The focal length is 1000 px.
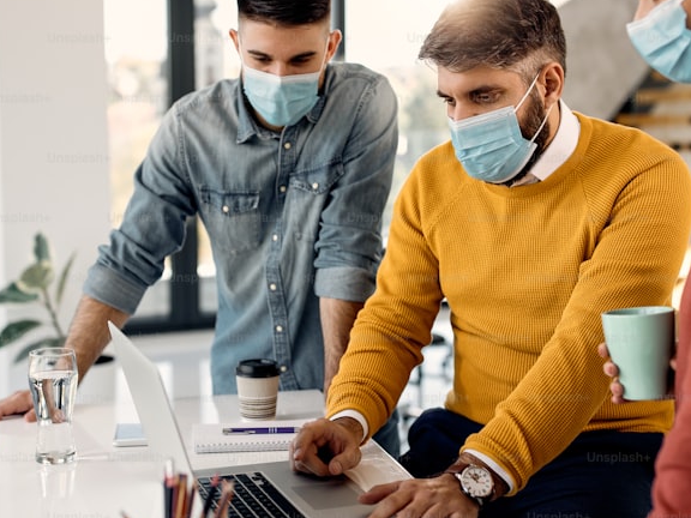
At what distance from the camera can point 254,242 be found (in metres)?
2.26

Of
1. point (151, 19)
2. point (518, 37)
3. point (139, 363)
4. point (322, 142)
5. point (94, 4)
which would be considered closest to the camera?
point (139, 363)

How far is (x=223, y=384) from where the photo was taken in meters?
2.34

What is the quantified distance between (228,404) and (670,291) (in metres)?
0.91

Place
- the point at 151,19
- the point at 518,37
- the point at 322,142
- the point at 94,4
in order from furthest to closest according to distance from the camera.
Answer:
1. the point at 151,19
2. the point at 94,4
3. the point at 322,142
4. the point at 518,37

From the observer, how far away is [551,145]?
179cm

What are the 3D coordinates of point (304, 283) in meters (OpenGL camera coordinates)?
(-0.09, -0.06, -2.24)

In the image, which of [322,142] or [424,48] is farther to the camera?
[322,142]

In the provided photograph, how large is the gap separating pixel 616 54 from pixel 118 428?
24.3ft

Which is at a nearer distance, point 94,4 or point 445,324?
point 94,4

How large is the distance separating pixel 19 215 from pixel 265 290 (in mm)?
2534

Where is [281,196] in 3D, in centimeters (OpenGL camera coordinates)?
(-15, 14, -225)

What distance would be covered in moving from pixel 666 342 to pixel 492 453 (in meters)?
0.38

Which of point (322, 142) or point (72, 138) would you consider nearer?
point (322, 142)

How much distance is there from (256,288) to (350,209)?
293 mm

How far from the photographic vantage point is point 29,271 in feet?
13.3

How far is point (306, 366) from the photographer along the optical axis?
2.30 metres

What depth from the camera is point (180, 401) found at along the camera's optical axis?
7.21 feet

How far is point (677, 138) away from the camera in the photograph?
8110 mm

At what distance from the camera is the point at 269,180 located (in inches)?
88.2

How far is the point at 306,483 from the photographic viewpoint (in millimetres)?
1554

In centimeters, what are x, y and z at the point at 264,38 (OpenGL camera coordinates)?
(-17, 46, -206)

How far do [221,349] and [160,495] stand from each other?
31.6 inches
